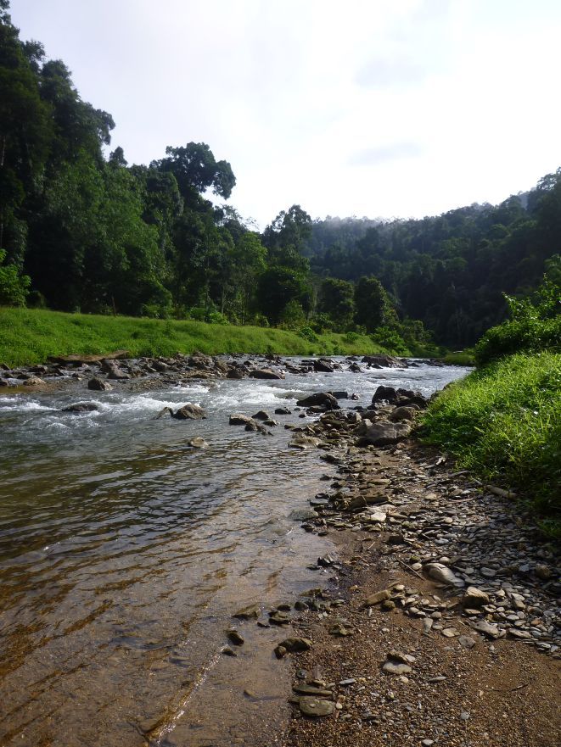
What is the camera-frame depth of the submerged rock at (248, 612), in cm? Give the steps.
Opposite edges: (232, 617), (260, 608)
Actual span across the view ≈ 27.7 cm
Span in the image = √((260 − 232)² + (617 − 608)²) = 29 px
Focal length ≈ 430 px
Distance from the camera = focal length × actual span / span in the image = 430 × 27.7 / 29 = 410.7 cm
